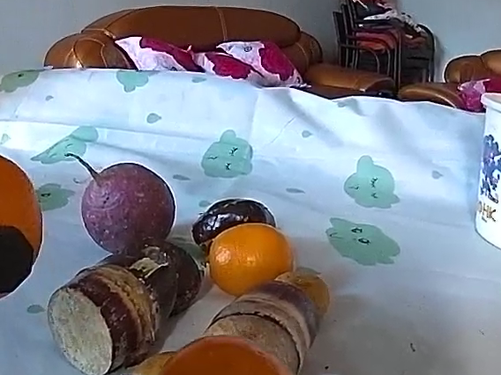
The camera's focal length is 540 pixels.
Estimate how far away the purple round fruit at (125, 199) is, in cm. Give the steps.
Real span: about 4.9 cm
Endpoints: (81, 206), (171, 193)
Apparent span = sqrt((171 - 81)^2 + (206 - 193)^2) = 91 px
Depth = focal length * real span / apparent span = 540 * 4.9 / 91 = 29.1 cm
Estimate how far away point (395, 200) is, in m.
0.405
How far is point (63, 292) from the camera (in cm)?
19.6
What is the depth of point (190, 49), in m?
2.922
